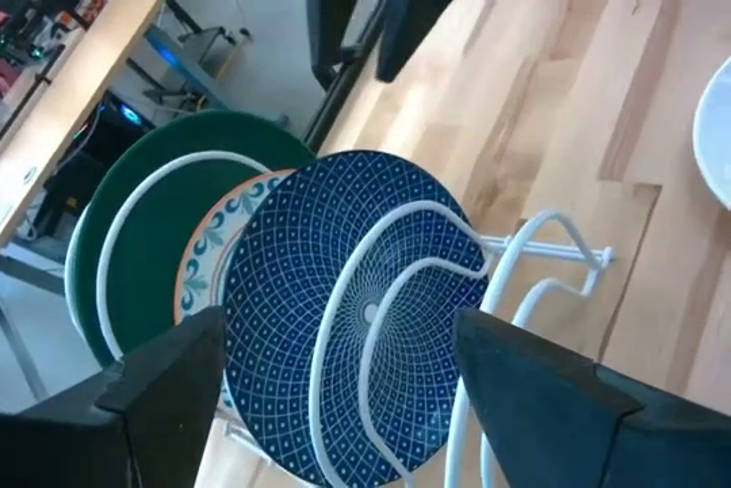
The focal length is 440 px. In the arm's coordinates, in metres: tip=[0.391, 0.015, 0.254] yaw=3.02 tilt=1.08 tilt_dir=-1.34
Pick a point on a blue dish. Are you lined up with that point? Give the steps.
Blue dish: pixel (317, 214)
Spot straight below the gripper: (531, 472)
Error right in the image ≈ -0.057 m
Error up in the image ≈ 0.124 m
Image right, in the arm's axes = (cos(yaw), sin(yaw)) = (cos(3.02), sin(3.02)) = (-0.993, 0.121)
Image up, in the arm's axes = (-sin(yaw), cos(yaw)) = (-0.121, -0.993)
Move = error right * image right + error up * image up = -0.057 * (-0.993, 0.121) + 0.124 * (-0.121, -0.993) = (0.042, -0.130) m
New position = tip + move = (0.391, 0.015) + (0.042, -0.130) = (0.433, -0.115) m
Length of the move = sqrt(0.042^2 + (-0.130)^2) = 0.137 m
Lined up (within 0.02 m)? 0.137 >= 0.02, so no
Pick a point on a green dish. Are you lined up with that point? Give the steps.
Green dish: pixel (167, 216)
Spot straight below the gripper: (531, 472)
Error right in the image ≈ -0.153 m
Error up in the image ≈ 0.141 m
Image right, in the arm's axes = (cos(yaw), sin(yaw)) = (cos(3.02), sin(3.02)) = (-0.993, 0.121)
Image up, in the arm's axes = (-sin(yaw), cos(yaw)) = (-0.121, -0.993)
Move = error right * image right + error up * image up = -0.153 * (-0.993, 0.121) + 0.141 * (-0.121, -0.993) = (0.135, -0.159) m
New position = tip + move = (0.391, 0.015) + (0.135, -0.159) = (0.526, -0.144) m
Length of the move = sqrt(0.135^2 + (-0.159)^2) = 0.209 m
Lined up (within 0.02 m)? 0.209 >= 0.02, so no
